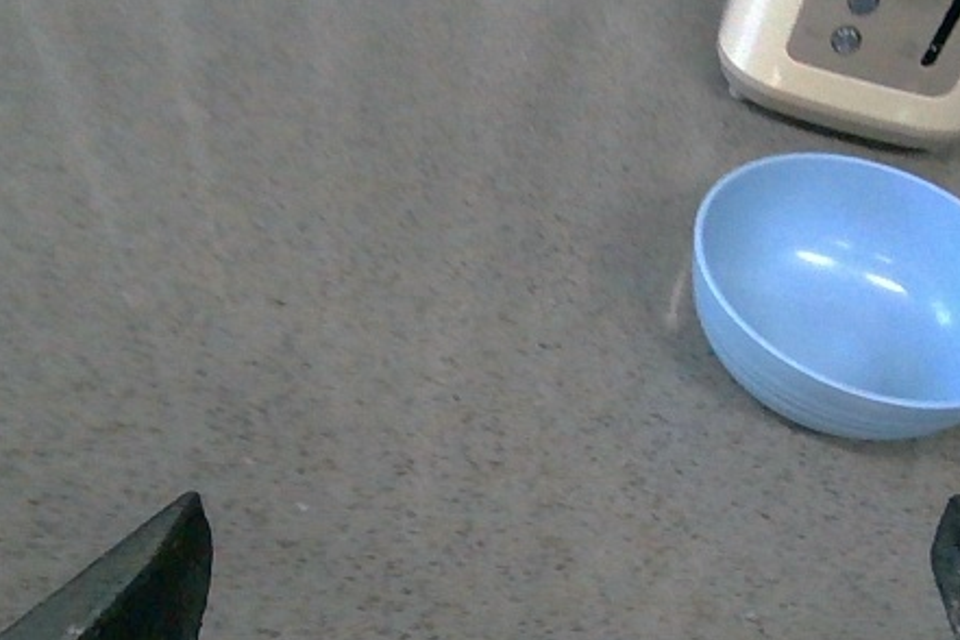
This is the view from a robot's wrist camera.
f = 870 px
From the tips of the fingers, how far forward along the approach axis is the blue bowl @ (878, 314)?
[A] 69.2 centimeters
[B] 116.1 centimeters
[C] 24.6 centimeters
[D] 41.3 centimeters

[C]

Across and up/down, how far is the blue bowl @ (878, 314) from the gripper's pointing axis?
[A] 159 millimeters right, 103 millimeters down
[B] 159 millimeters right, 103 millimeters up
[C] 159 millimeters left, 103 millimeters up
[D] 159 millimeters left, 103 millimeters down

[A]

